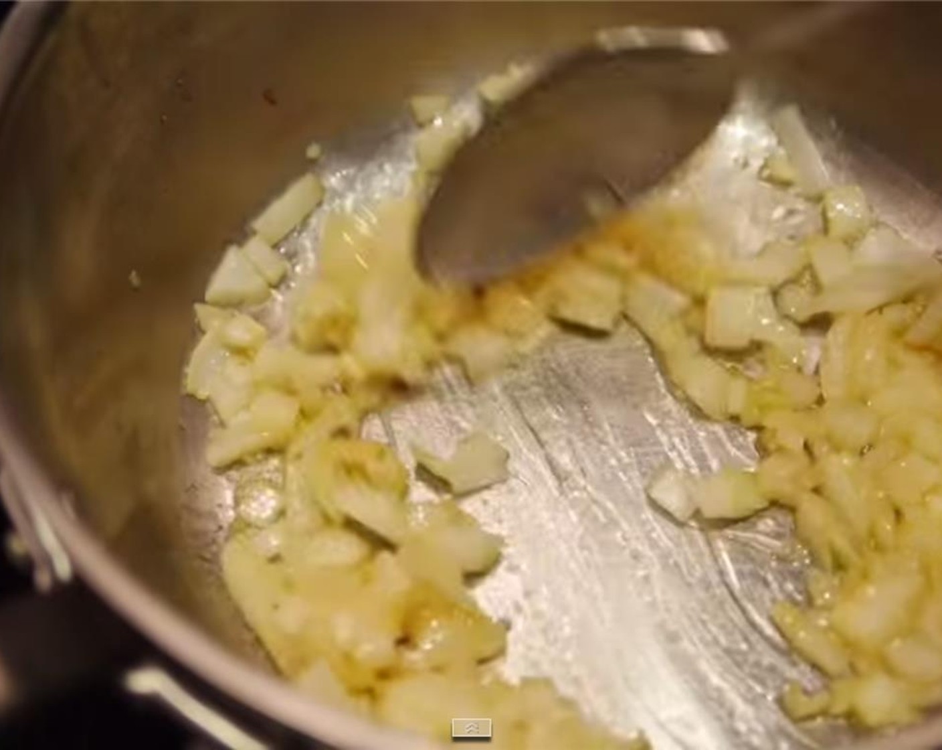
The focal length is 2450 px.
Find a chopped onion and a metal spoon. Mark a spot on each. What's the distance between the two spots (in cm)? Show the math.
Chopped onion: at (468, 463), depth ~ 48.1 cm
Metal spoon: at (584, 142), depth ~ 51.0 cm
Difference in the image plane ~ 7.0 cm
Depth difference = 51.0 - 48.1 = 2.9 cm
Distance = sqrt(difference in the image plane**2 + depth difference**2) = sqrt(7.0**2 + 2.9**2) = 7.6 cm
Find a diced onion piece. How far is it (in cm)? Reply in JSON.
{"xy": [259, 595], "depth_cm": 46.0}
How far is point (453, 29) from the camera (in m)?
0.522
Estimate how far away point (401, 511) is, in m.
0.471
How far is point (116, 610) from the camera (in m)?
0.390
